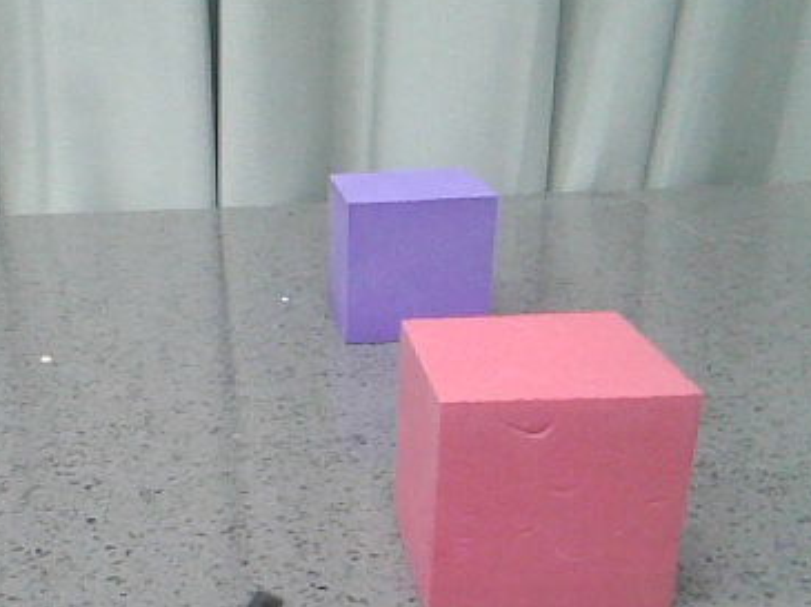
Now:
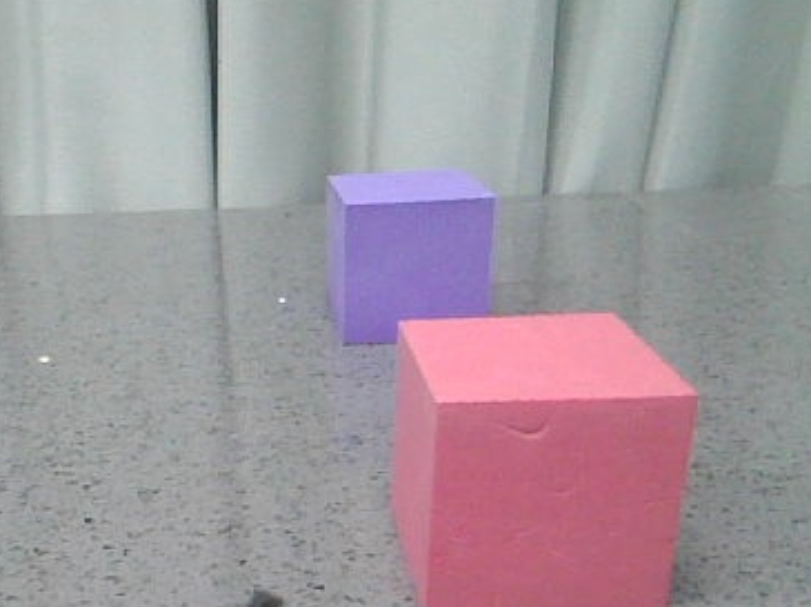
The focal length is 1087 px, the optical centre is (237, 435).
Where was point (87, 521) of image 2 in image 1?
[89, 522]
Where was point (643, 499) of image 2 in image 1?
[647, 499]
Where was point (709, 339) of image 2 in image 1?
[713, 337]
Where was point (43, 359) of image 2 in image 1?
[45, 359]
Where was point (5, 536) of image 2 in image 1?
[7, 537]
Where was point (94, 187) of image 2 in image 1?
[95, 187]
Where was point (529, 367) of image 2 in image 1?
[533, 367]
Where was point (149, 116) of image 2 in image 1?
[151, 115]
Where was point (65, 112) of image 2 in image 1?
[66, 111]
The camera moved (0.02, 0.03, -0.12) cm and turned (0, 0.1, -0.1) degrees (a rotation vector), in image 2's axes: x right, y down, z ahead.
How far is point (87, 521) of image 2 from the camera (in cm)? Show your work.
Match in image 1: (89, 522)
Lens distortion: small
Corrected for the turn = (89, 522) rotated by (0, -0.1, 0.1) degrees = (87, 522)
Shift in y = 522 − 521 = 1 px, too small to triangulate
Estimated depth ≈ 32.5 cm
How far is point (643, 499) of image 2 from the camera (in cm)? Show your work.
Match in image 1: (647, 499)
Lens distortion: small
Corrected for the turn = (647, 499) rotated by (0, -0.1, 0.1) degrees = (645, 500)
Shift in x = 645 − 643 = 2 px, too small to triangulate
Estimated depth ≈ 25.6 cm
